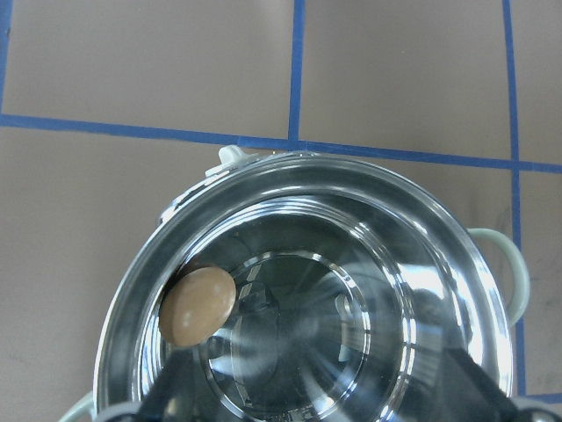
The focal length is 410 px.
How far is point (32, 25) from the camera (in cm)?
33.2
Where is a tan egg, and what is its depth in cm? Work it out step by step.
Position in the image: (198, 305)
Endpoints: (164, 339), (229, 274)
Span in pixels = sqrt((229 - 164)^2 + (339 - 274)^2) = 92 px
True span ≈ 5.9 cm
Depth = focal length * true span / span in pixels = 410 * 5.9 / 92 = 26.3 cm
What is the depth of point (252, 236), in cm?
30.5
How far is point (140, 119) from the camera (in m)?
0.34
